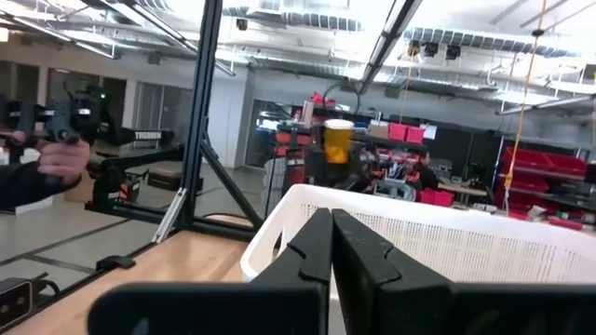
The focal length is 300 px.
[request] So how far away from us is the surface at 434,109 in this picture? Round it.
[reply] 476 centimeters
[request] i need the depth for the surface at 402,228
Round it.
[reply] 41 centimeters
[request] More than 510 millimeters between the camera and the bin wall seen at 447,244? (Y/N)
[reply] N
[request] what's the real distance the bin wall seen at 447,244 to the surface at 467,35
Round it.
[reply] 388 centimeters
